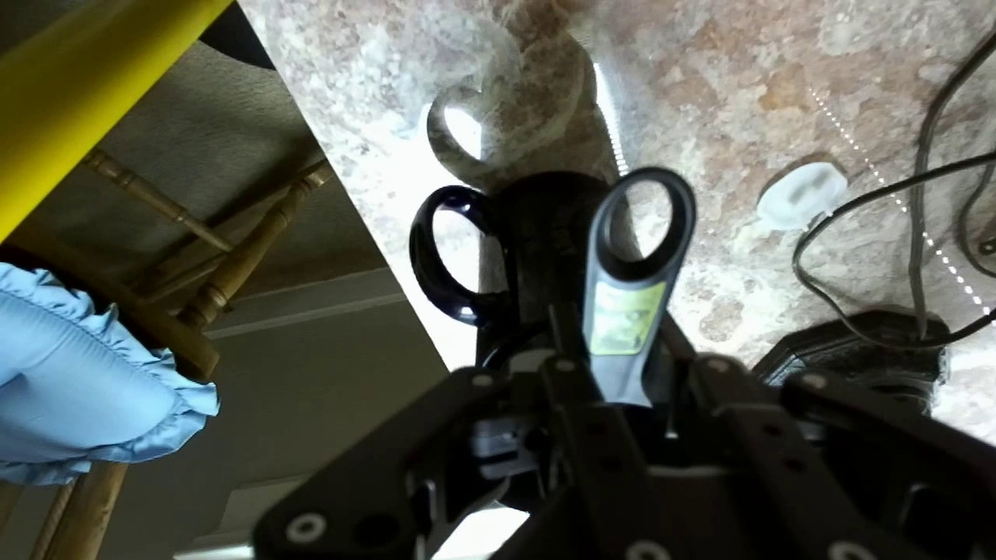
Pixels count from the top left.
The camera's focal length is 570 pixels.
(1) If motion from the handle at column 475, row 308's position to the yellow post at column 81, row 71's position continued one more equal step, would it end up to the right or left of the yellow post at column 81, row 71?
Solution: left
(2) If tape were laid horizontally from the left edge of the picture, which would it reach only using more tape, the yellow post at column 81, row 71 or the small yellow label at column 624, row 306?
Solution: the small yellow label
